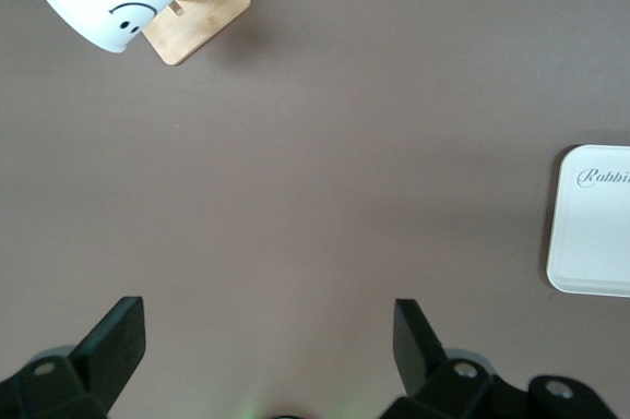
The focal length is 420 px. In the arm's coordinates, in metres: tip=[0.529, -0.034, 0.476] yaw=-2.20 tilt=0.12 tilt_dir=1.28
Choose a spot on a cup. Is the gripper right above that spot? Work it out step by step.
Cup: pixel (109, 4)
Going straight down, the gripper lands at: (324, 162)
Offset right in the image ≈ -0.156 m
Offset up in the image ≈ 0.166 m
Image right, in the arm's axes = (cos(yaw), sin(yaw)) = (cos(-2.20), sin(-2.20)) = (-0.589, -0.808)
Image up, in the arm's axes = (-sin(yaw), cos(yaw)) = (0.808, -0.589)
Move = offset right · image right + offset up · image up = -0.156 · (-0.589, -0.808) + 0.166 · (0.808, -0.589) = (0.226, 0.028) m
Target = tip + move = (0.529, -0.034) + (0.226, 0.028) = (0.755, -0.006) m
Distance to move = √(0.226² + 0.028²) = 0.228 m
Lined up (within 0.02 m)? 0.228 ≥ 0.02, so no
